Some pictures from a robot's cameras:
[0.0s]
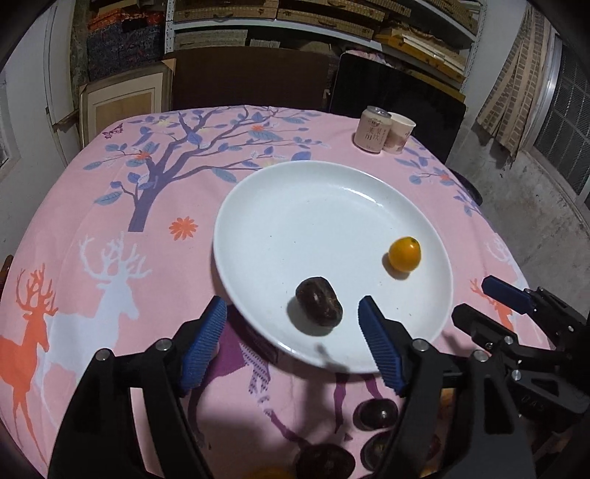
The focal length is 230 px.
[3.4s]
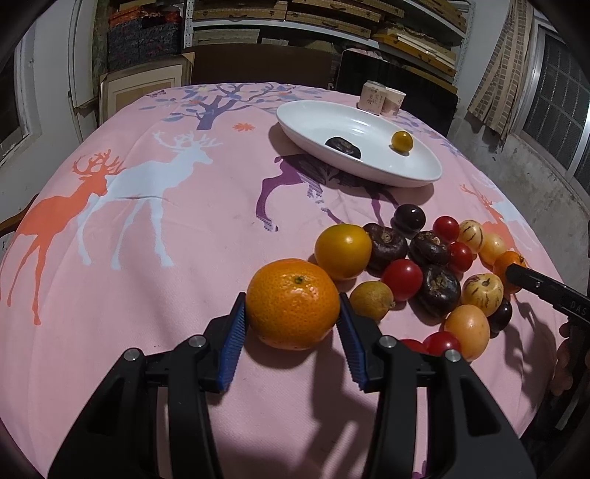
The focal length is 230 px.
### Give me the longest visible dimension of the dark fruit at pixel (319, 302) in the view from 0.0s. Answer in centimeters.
I'd say 4.4cm.

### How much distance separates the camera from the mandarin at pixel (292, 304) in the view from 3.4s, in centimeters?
I'd say 9.5cm.

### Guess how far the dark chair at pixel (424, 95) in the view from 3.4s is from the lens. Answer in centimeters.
113.4cm, roughly.

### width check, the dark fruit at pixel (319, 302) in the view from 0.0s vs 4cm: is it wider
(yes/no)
no

